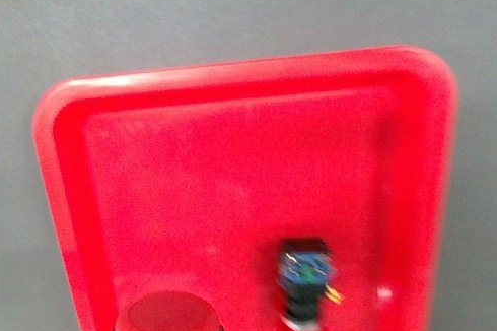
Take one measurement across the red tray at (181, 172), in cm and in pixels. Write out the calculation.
True span ≈ 27.5 cm
Edge pixels: (47, 192), (437, 244)
Apparent span = sqrt((437 - 47)^2 + (244 - 192)^2) = 393 px
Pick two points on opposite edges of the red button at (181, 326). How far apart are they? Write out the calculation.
True span ≈ 3.9 cm
Edge pixels: (116, 326), (219, 326)
Apparent span = 219 - 116 = 103 px
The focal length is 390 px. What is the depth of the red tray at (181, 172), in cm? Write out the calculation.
Distance = focal length * true span / apparent span = 390 * 27.5 / 393 = 27.3 cm
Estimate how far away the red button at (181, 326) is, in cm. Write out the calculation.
Distance = focal length * true span / apparent span = 390 * 3.9 / 103 = 14.8 cm
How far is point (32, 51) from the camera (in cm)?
26.4
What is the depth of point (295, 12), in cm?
24.7
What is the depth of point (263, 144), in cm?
27.7
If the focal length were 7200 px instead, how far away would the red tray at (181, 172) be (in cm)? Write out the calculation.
Distance = focal length * true span / apparent span = 7200 * 27.5 / 393 = 503.8 cm
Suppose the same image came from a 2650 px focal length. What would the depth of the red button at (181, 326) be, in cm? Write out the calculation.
Distance = focal length * true span / apparent span = 2650 * 3.9 / 103 = 100.3 cm
